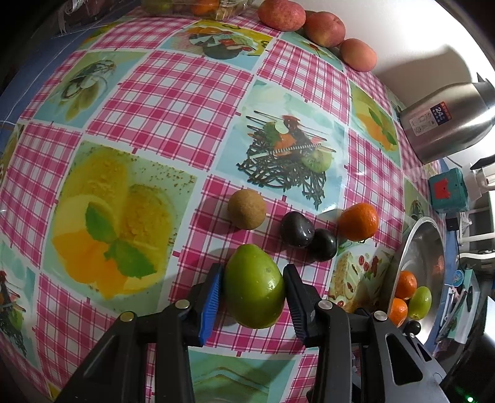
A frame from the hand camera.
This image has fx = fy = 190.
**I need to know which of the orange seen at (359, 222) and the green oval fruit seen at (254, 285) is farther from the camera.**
the orange

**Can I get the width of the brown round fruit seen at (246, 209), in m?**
0.025 metres

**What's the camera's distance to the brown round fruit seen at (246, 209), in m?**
0.117 metres

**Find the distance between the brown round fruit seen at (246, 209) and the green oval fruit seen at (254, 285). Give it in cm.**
4.6 centimetres

